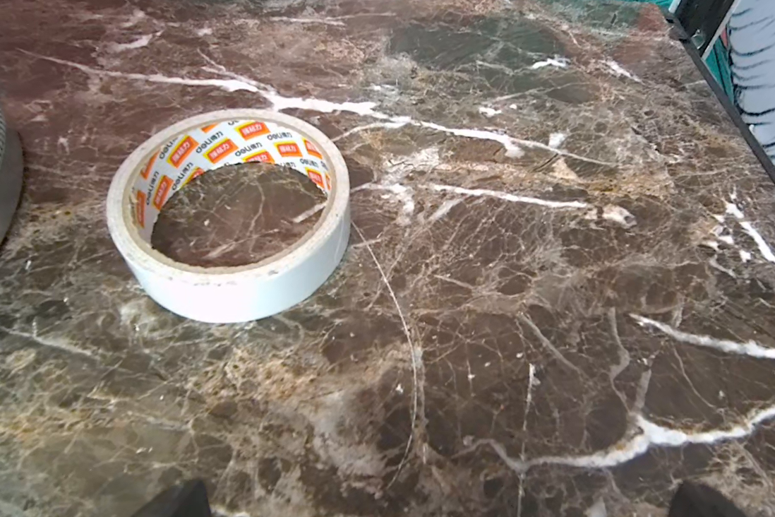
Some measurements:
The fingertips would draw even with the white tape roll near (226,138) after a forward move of 15.5 cm.
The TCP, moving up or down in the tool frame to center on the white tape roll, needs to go 2.7 cm up.
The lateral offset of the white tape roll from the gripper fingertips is 9.4 cm left.
